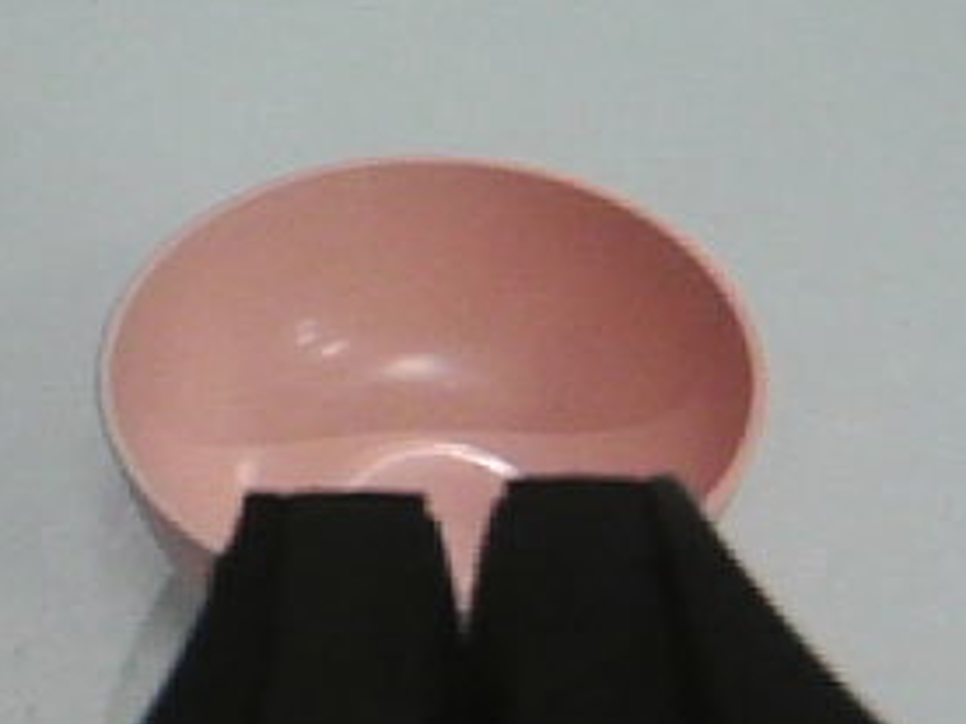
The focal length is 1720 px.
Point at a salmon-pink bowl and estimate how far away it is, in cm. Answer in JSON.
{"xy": [446, 327], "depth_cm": 40.9}
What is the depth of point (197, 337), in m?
0.377
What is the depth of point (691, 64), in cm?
54.6
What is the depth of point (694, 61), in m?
0.546
